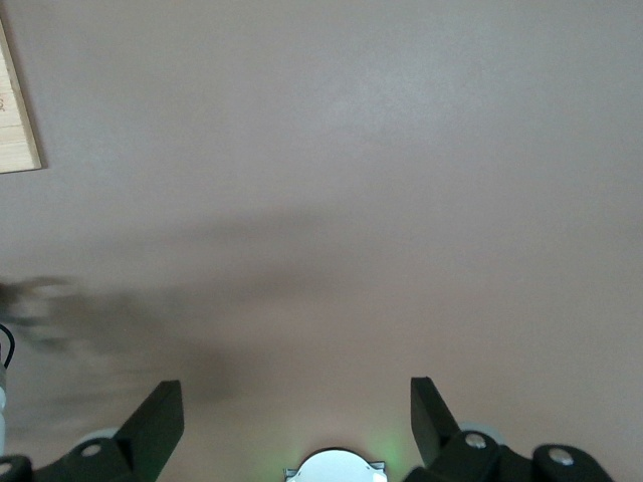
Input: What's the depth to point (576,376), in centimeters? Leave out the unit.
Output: 67
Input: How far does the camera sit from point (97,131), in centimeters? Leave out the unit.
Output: 58
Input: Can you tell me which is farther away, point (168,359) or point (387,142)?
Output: point (168,359)
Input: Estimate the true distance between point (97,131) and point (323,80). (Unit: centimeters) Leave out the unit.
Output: 35
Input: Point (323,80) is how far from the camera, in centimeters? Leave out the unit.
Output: 56
